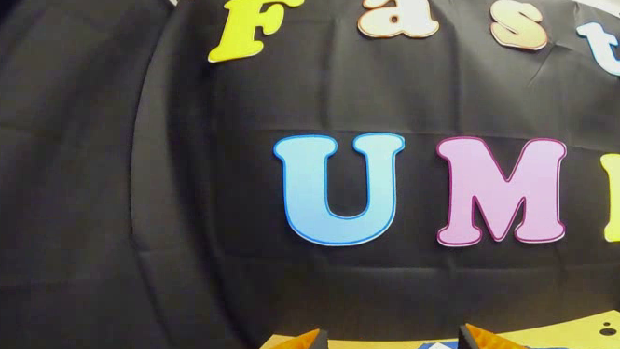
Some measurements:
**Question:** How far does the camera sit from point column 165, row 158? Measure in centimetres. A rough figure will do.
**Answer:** 83 centimetres.

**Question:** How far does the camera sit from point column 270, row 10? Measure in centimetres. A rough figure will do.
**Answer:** 81 centimetres.

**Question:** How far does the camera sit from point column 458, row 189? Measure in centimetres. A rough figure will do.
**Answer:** 65 centimetres.

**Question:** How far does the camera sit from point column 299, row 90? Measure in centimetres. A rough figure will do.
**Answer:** 77 centimetres.

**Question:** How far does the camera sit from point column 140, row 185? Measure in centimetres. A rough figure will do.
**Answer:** 80 centimetres.

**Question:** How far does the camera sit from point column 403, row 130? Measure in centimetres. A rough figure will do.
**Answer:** 70 centimetres.

